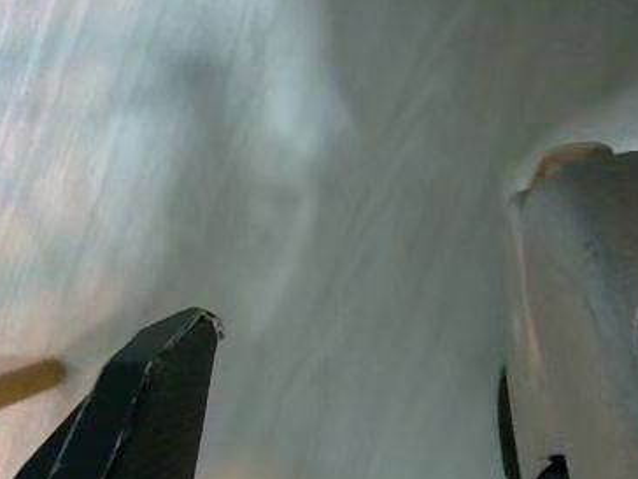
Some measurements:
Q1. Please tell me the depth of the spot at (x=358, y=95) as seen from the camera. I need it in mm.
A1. The depth is 478mm.

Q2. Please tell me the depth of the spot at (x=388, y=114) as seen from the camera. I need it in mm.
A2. The depth is 476mm.

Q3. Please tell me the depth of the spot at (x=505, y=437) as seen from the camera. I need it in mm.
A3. The depth is 472mm.

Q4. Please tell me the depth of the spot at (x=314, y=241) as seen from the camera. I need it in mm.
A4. The depth is 489mm.

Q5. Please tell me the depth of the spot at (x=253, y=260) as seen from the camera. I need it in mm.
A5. The depth is 497mm.

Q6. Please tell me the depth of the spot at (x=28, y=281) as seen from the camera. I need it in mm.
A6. The depth is 528mm.

